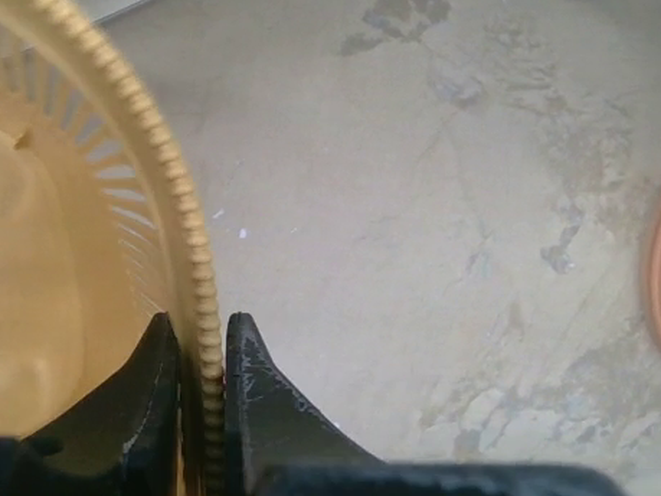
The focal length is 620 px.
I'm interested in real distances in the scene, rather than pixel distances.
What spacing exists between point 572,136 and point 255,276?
0.926 feet

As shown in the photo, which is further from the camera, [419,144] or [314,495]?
[419,144]

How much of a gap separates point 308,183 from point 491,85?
164mm

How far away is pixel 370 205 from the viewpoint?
1.490 feet

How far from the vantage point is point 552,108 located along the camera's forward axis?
1.664 feet

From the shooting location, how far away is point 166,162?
0.371 feet

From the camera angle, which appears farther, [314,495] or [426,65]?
[426,65]

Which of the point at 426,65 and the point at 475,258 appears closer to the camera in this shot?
the point at 426,65

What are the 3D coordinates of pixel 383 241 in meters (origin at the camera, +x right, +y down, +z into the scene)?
(0.037, -0.005, 0.463)

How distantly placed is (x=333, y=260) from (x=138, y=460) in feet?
1.262

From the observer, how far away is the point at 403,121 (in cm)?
45.4

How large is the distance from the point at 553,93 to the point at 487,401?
0.250 meters

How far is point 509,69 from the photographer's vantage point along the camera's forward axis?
0.485 m

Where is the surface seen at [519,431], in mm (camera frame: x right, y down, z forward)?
(153, 152, 545)

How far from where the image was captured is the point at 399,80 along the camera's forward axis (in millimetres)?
448

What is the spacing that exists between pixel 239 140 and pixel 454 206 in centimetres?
17.5

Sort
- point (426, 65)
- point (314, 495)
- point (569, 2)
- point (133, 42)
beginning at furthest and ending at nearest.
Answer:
point (569, 2)
point (426, 65)
point (133, 42)
point (314, 495)

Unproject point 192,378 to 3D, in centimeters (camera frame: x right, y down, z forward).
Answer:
(-2.6, 2.4, 11.5)

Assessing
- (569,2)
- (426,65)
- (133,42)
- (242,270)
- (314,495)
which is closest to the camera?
(314,495)

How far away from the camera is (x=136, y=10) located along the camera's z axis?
36.4 centimetres

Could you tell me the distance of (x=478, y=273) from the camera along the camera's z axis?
503 millimetres

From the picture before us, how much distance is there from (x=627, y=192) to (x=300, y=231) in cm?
29.5

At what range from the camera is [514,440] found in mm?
544
